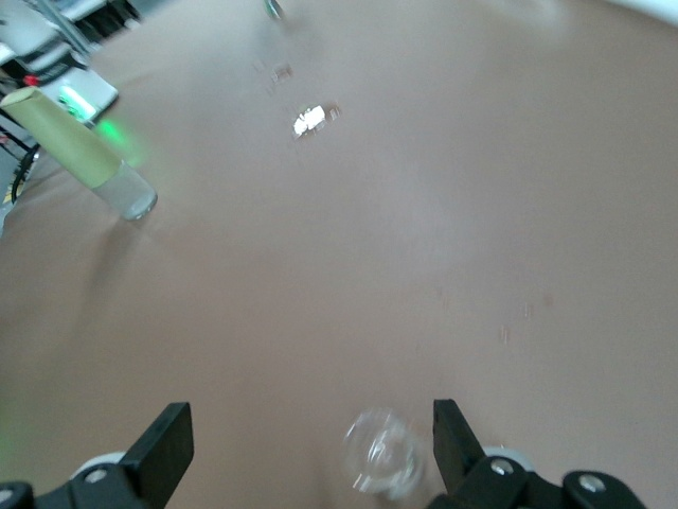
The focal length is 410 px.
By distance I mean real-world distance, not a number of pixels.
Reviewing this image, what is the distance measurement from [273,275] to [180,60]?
90.9 cm

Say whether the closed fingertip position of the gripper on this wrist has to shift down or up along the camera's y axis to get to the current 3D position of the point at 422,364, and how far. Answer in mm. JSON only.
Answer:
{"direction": "down", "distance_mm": 37}

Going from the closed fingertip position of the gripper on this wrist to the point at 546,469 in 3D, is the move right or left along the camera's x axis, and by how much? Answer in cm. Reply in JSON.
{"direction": "right", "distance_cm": 15.6}

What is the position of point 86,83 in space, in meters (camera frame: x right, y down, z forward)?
(-0.656, -0.444, 1.043)

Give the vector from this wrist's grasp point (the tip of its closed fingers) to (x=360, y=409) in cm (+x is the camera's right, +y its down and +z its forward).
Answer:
(2.8, 7.8, 20.2)

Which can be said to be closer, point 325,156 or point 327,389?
point 327,389

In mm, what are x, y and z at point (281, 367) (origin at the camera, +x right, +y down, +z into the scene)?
(-63, 115, 425)

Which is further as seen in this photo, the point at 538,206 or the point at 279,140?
the point at 279,140

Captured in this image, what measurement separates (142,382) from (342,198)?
1.092ft

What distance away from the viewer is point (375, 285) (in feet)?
1.432

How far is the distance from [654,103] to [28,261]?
1020 mm

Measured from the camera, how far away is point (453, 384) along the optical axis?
13.66 inches

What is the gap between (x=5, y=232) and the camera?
91.4 centimetres

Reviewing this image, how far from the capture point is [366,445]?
34.6 cm

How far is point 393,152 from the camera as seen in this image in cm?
54.8

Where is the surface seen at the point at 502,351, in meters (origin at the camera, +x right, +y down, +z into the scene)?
(0.137, 0.081, 0.347)

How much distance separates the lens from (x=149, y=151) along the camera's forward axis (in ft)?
2.820

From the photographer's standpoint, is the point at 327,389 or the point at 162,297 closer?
the point at 327,389

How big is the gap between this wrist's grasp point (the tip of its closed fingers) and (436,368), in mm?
222

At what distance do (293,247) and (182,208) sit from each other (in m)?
0.265

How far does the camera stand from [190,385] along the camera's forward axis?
45.7 cm

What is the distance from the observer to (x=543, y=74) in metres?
0.518

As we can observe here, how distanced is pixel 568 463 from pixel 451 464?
0.722 ft

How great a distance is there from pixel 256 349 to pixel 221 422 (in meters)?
0.081

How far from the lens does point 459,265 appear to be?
411mm

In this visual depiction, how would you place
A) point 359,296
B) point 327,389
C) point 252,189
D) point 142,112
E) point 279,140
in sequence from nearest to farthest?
point 327,389
point 359,296
point 252,189
point 279,140
point 142,112

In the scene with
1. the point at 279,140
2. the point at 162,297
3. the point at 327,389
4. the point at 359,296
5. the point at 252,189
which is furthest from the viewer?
the point at 279,140
